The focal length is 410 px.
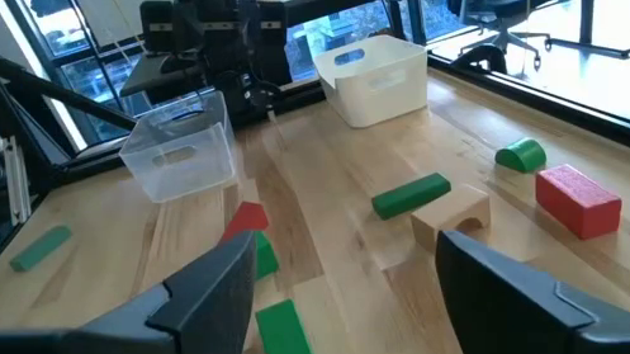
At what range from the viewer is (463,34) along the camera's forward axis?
3.384m

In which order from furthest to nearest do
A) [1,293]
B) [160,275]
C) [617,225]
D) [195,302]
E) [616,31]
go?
[616,31], [1,293], [160,275], [617,225], [195,302]

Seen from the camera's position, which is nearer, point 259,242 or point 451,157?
point 259,242

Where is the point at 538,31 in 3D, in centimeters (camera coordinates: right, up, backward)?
(184.5, 120.8, -338.4)

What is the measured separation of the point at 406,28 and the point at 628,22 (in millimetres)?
1675

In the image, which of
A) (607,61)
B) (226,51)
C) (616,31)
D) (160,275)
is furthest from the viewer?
(616,31)

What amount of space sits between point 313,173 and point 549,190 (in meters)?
0.268

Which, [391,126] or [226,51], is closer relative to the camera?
[391,126]

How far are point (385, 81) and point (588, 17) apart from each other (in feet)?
10.836

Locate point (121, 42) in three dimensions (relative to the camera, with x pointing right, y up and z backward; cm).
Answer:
(-148.4, 102.9, -311.2)

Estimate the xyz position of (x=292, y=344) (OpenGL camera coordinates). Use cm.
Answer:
(-1.6, -11.6, -28.5)

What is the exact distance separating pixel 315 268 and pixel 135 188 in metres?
0.390

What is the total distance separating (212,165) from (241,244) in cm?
47.1

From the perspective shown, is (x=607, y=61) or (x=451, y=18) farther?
(x=451, y=18)

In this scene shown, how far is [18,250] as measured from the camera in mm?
549

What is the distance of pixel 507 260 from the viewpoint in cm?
8.6

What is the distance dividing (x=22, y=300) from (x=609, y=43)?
359.3cm

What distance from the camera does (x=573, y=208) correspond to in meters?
0.316

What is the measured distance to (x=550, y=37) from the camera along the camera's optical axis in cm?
323.7

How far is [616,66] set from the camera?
259.5 cm

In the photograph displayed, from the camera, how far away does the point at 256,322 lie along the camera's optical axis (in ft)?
1.085

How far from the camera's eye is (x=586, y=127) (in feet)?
1.472

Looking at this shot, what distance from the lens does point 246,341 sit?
1.032 feet
